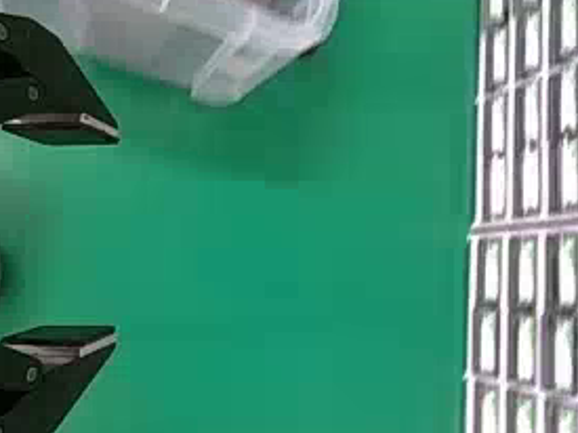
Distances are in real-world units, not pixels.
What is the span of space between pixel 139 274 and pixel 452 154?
0.38m

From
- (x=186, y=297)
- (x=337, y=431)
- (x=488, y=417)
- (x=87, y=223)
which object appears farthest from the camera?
(x=488, y=417)

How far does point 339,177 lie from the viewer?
456 millimetres

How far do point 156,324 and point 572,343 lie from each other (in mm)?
372

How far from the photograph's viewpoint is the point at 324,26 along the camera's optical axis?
29.1cm

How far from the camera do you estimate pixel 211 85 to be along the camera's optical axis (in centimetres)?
36.2

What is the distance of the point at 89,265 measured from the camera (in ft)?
1.12

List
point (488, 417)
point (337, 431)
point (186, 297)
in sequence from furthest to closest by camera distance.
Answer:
point (488, 417) > point (337, 431) > point (186, 297)

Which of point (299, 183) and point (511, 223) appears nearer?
point (299, 183)

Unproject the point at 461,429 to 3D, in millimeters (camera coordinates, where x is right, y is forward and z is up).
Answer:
(197, 497, -243)

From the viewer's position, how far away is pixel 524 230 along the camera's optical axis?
47.5 centimetres

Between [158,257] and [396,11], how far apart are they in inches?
15.05

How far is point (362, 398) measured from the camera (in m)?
0.44

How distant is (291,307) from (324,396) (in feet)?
0.30

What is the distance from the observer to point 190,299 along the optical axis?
1.224 ft

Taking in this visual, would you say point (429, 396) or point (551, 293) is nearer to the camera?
point (551, 293)

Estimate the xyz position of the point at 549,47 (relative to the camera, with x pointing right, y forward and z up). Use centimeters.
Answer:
(28.3, 48.4, 18.4)

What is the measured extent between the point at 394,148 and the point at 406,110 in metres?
0.05

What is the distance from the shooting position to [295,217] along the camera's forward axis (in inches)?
16.84

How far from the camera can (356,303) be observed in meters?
0.45

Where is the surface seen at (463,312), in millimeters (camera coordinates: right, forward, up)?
(204, 518, -112)

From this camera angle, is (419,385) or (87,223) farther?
(419,385)

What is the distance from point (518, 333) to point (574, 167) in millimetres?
177
